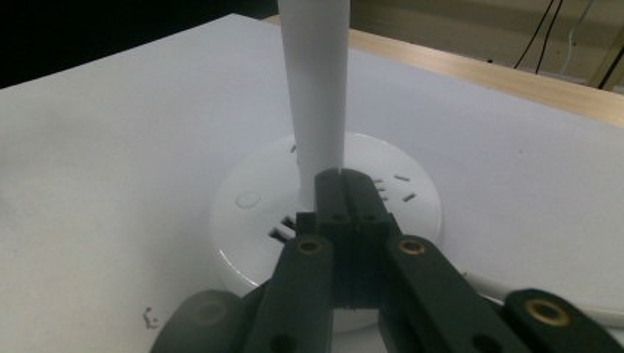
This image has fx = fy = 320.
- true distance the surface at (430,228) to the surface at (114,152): 237 mm.
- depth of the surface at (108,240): 184 mm.
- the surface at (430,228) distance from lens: 140 mm.
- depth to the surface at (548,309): 55 mm.
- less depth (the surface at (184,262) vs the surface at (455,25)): The surface at (184,262).
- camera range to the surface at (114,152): 249 mm.
